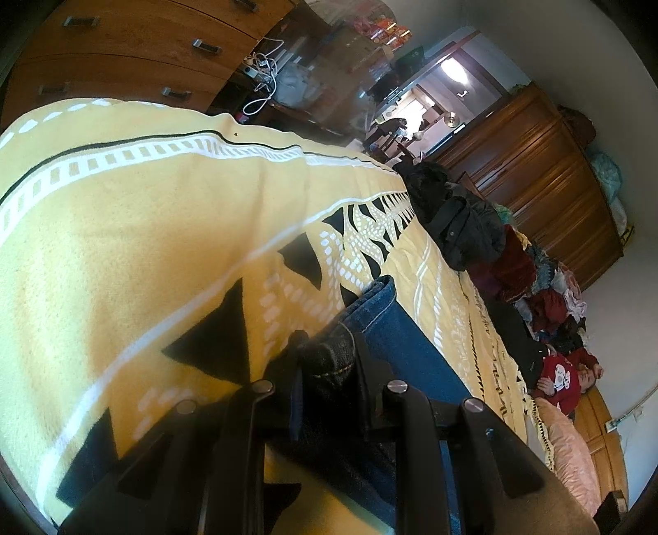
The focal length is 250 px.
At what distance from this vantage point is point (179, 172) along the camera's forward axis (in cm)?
9.2

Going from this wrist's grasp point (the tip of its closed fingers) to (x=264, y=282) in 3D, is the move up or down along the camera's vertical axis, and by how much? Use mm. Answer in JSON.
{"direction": "up", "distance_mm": 31}

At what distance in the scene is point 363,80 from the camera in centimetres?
122.5

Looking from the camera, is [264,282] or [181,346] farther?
[264,282]

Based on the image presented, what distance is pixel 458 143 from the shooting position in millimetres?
1798

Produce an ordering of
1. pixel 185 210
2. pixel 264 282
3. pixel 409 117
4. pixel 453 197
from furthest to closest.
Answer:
pixel 409 117 → pixel 453 197 → pixel 264 282 → pixel 185 210

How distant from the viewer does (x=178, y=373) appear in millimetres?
61

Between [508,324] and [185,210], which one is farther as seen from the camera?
[508,324]

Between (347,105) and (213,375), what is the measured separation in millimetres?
1697

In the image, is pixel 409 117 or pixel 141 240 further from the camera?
pixel 409 117

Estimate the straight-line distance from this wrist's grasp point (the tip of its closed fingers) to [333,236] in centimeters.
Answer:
9.0

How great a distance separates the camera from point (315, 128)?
50.69 inches

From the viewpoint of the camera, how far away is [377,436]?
0.06m

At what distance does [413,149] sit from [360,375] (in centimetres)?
412.1

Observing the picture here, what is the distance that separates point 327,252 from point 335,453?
0.13 meters

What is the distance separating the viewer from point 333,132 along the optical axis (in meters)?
1.47

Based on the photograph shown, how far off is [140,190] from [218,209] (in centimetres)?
3.8

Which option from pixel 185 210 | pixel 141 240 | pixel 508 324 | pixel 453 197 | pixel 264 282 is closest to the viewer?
pixel 141 240

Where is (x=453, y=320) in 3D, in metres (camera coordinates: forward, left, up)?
(0.435, -0.244, -0.089)

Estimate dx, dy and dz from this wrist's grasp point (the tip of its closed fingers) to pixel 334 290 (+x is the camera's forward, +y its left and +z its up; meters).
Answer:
(0.033, -0.005, 0.024)

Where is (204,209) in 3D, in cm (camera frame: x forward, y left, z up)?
(9.4, 5.1, 2.7)

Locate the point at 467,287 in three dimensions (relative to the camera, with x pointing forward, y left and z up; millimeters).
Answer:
(876, -549, -55)

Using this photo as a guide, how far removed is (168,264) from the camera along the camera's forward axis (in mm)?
70

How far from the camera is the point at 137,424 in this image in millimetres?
44

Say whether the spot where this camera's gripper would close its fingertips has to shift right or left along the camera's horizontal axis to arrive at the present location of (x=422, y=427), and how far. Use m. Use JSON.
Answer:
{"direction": "right", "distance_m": 0.027}

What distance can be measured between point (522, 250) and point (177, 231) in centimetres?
184.9

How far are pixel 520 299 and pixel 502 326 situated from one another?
562 millimetres
